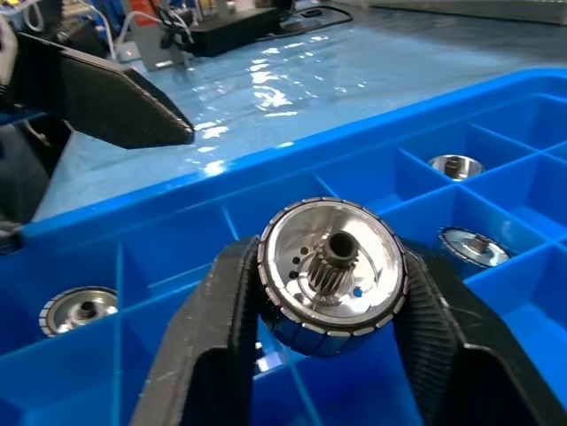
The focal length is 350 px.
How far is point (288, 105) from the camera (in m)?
0.42
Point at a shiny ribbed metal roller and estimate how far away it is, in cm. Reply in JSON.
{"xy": [331, 261], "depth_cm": 7.7}
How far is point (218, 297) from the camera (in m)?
0.07
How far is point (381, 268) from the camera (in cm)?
8.0
